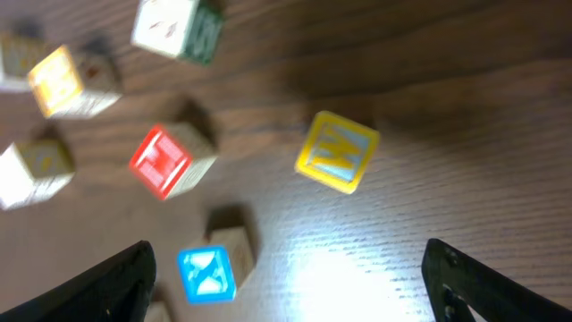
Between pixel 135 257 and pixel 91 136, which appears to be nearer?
pixel 135 257

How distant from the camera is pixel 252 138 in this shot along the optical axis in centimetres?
17.4

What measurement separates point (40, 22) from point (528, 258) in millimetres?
334

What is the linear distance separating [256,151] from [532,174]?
0.141 m

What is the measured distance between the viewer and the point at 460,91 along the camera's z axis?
142mm

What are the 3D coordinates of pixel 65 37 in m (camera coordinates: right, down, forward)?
(-0.151, -0.085, 0.200)

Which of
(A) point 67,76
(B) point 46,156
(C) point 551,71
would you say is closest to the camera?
(C) point 551,71

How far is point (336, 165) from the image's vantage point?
0.435ft

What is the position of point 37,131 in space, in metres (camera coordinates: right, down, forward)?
(-0.185, -0.021, 0.216)

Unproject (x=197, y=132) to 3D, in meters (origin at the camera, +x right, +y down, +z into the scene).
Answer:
(-0.054, -0.017, 0.180)

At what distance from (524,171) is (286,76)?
129 millimetres

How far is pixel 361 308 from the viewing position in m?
0.169

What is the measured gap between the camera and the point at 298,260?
176 mm

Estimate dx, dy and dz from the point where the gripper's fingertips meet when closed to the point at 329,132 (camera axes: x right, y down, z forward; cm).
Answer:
(2.1, -4.7, 3.7)

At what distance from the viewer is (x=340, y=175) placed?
0.133 m

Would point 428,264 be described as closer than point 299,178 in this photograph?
Yes

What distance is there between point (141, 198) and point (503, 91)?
0.220 m

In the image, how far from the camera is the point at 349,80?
156 millimetres

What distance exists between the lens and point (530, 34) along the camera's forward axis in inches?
5.21

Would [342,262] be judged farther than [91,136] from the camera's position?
No

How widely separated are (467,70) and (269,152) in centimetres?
11.1

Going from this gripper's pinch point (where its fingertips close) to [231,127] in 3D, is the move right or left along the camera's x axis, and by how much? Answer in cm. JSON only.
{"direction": "left", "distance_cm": 3.2}

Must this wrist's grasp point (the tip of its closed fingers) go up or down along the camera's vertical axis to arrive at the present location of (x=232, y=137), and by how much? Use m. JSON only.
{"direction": "up", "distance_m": 0.048}

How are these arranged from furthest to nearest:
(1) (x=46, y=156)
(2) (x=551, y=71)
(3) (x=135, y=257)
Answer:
(1) (x=46, y=156) → (2) (x=551, y=71) → (3) (x=135, y=257)

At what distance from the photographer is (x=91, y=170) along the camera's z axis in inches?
8.19

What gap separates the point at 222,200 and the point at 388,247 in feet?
0.336

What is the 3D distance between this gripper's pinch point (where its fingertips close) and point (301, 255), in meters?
0.084
